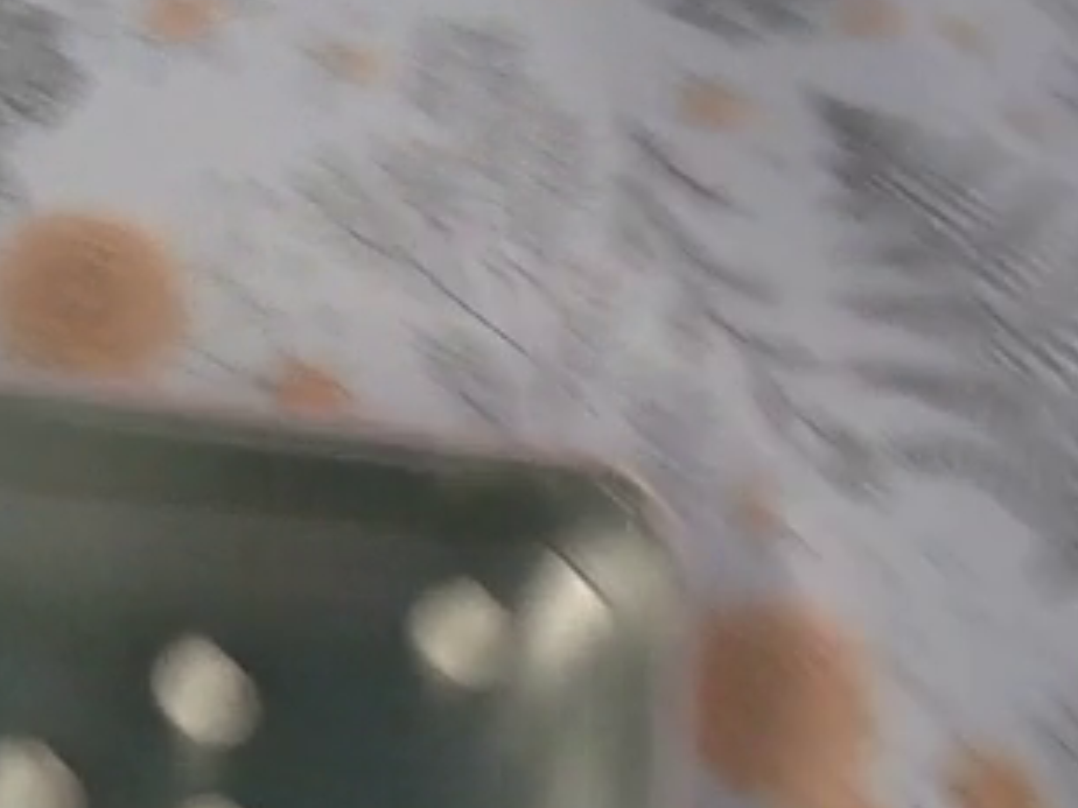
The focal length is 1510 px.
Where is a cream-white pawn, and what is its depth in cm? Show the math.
Pixel: (204, 690)
Opposite edges: (162, 652), (246, 736)
Size in pixels = √((246 - 162)² + (736 - 652)²) = 119 px
Actual size ≈ 2.4 cm
Depth = focal length · actual size / size in pixels = 1510 · 2.4 / 119 = 30.5 cm
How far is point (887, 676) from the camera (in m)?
0.335
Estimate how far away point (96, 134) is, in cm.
34.0
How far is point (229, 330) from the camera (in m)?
0.329
